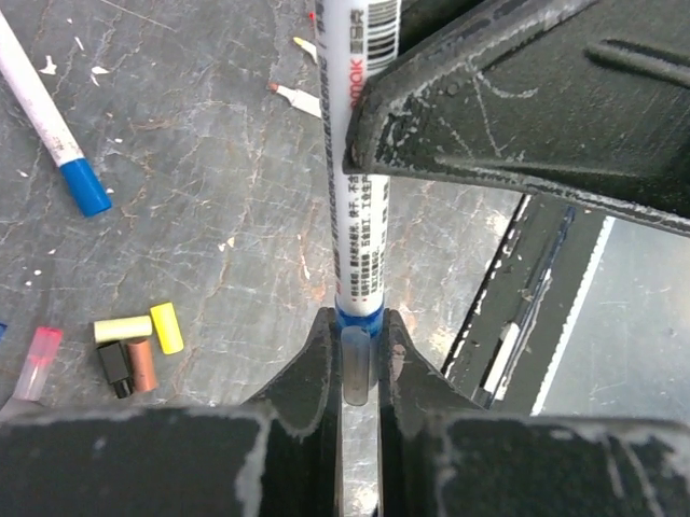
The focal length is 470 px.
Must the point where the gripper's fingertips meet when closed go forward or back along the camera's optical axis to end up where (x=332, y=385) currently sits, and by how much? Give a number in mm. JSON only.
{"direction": "back", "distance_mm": 60}

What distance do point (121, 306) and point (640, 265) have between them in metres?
0.545

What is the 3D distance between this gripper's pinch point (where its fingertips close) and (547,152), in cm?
8.7

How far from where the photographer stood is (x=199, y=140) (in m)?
0.312

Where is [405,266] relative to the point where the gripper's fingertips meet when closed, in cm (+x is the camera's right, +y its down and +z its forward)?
(4.5, -1.2, 23.5)

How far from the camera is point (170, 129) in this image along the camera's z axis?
0.997ft

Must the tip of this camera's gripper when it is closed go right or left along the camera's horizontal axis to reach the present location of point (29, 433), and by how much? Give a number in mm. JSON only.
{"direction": "left", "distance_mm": 29}

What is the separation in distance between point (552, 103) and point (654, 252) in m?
0.588

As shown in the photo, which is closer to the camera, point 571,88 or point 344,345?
point 571,88

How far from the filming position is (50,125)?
26.2cm

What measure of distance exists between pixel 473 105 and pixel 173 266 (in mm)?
272

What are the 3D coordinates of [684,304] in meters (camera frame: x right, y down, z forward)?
(0.437, 0.059, 0.573)

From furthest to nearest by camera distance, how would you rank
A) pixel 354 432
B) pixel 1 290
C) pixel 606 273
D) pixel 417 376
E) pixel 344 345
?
1. pixel 606 273
2. pixel 354 432
3. pixel 1 290
4. pixel 344 345
5. pixel 417 376

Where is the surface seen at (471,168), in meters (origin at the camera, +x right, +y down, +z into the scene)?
(0.020, -0.014, 0.073)

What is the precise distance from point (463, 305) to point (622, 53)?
0.360 metres

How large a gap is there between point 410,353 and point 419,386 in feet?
0.058

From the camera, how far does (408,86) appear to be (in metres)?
0.062

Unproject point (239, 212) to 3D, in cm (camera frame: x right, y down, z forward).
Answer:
(-7.1, -3.1, 32.3)

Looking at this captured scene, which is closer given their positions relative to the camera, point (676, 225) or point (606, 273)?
point (676, 225)

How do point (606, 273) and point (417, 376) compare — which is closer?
point (417, 376)

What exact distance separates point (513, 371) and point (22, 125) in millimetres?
422

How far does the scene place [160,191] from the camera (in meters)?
0.300

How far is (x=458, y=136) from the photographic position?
68 mm

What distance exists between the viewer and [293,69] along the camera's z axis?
342 mm

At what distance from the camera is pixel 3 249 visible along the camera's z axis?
0.264 m

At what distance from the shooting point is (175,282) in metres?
0.304

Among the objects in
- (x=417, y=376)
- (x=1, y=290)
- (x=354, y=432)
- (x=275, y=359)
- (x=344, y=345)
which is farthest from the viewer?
(x=354, y=432)
